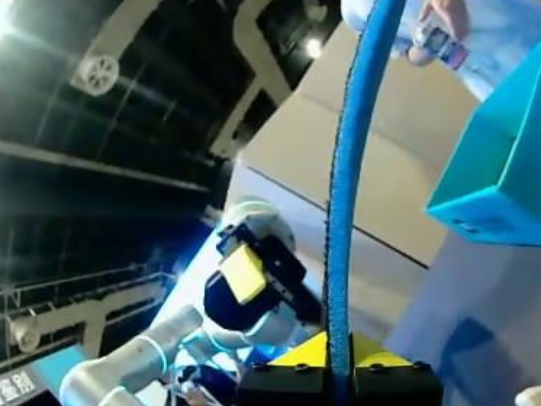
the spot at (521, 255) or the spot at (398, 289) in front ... the spot at (521, 255)
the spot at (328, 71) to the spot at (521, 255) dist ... 2.04 m
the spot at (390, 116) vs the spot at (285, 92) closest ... the spot at (390, 116)
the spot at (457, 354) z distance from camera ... 0.39 m
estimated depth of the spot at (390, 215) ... 1.76 m
